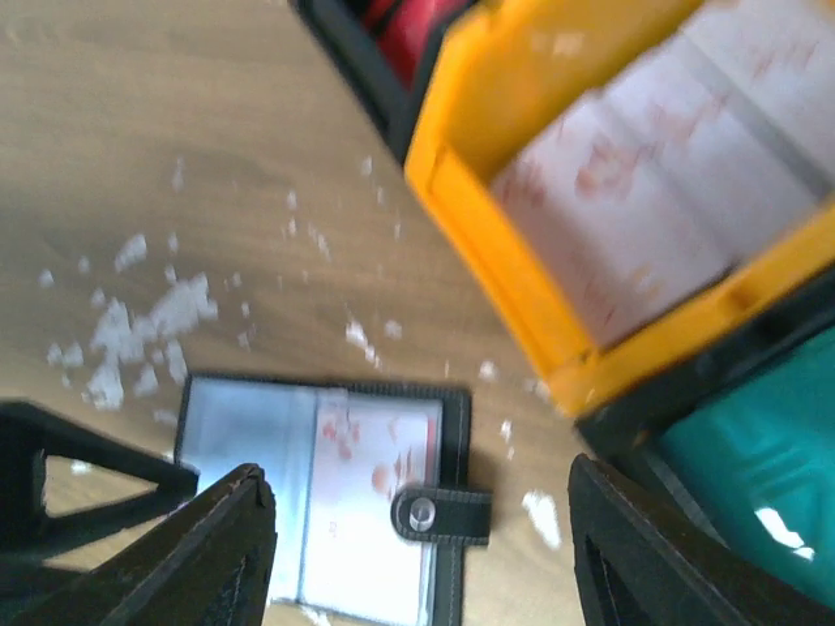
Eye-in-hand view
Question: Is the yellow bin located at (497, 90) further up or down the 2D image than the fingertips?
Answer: up

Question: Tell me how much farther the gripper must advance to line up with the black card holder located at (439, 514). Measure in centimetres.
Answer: 7.5

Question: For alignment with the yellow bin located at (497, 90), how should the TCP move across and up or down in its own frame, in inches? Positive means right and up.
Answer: (1.1, 2.5)

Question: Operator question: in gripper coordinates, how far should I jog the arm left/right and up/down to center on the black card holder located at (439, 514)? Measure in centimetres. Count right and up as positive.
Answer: (0.7, -8.8)

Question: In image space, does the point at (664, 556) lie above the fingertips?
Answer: no

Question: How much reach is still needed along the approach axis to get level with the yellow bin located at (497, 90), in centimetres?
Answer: 13.0

